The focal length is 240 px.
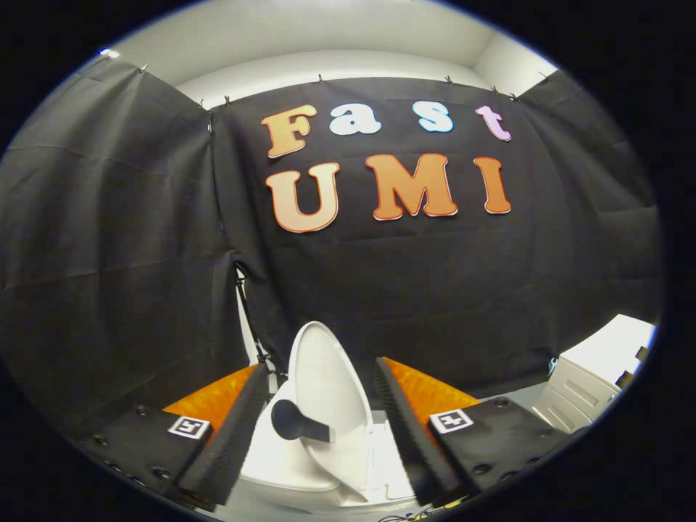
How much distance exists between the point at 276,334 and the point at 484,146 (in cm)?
169.4

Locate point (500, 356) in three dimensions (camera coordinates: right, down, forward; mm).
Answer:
(917, 615, 1072)

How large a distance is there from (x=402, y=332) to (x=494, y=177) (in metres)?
1.006

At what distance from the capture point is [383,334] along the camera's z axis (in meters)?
1.114

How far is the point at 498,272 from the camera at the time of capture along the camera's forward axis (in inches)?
39.83

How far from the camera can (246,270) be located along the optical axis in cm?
118.0

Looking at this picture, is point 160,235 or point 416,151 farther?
point 416,151

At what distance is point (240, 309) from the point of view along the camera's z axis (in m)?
1.224

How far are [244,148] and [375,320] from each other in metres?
1.207

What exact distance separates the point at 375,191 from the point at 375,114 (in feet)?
1.589

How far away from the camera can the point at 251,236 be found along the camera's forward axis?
44.16 inches

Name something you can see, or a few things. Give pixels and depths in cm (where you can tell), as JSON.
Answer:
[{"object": "dark knob-like handle", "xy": [292, 422]}, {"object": "small white toilet", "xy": [286, 464]}, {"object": "thin dark stand leg", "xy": [249, 312], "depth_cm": 125.1}]

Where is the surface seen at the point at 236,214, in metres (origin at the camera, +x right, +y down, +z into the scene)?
(-0.552, -0.273, 1.082)

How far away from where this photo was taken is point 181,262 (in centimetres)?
83.1

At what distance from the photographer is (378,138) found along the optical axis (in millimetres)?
983

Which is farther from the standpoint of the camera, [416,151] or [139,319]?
[416,151]

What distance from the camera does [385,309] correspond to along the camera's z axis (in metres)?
1.090
